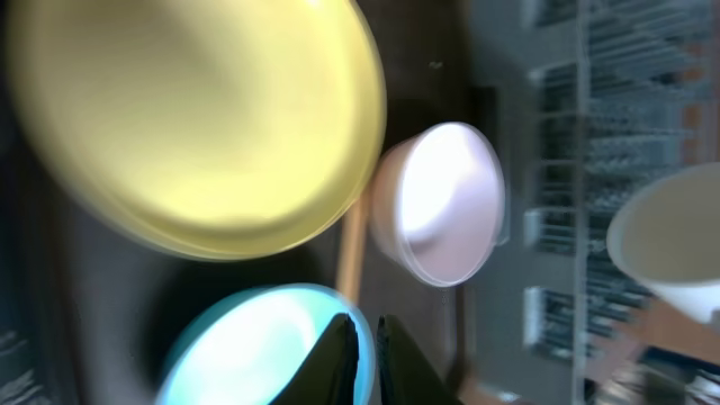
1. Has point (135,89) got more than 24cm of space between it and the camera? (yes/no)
No
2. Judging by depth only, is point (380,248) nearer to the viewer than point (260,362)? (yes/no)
No
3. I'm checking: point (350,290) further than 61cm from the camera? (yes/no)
No
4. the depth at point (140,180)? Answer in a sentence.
The z-distance from the camera to point (140,180) is 18.4cm.
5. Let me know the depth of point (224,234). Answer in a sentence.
Relative to the camera, point (224,234) sits at a depth of 20.8cm.
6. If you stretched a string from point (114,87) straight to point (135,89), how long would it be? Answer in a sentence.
Measured point to point, point (114,87) and point (135,89) are 0.9cm apart.
